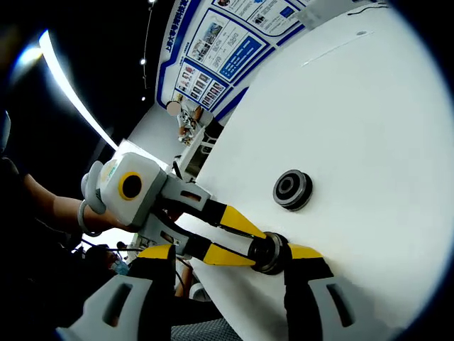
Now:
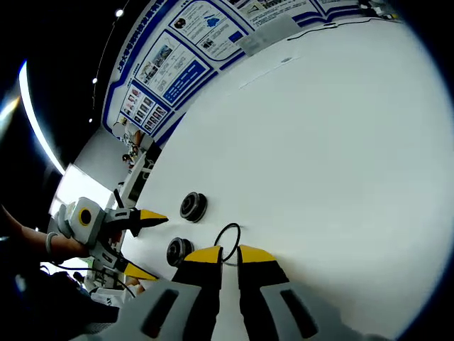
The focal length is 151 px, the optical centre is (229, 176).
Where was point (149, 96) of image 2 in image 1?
[204, 72]
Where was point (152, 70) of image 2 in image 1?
[204, 47]
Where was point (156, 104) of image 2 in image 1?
[213, 80]
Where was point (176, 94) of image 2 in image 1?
[233, 69]
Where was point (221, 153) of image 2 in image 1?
[322, 125]
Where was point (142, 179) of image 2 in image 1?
[201, 153]
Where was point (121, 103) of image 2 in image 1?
[175, 80]
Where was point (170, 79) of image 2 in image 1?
[225, 56]
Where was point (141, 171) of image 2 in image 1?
[200, 145]
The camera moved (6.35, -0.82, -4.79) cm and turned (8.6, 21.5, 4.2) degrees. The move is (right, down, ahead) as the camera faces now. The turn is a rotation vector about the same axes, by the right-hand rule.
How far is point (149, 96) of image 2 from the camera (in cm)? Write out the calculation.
In image 1: (204, 72)
Lens distortion: too large to triangulate
Depth by eye: about 225.4 cm
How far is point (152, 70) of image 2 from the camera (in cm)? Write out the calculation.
In image 1: (204, 47)
Lens distortion: too large to triangulate
Depth by eye: about 180.6 cm
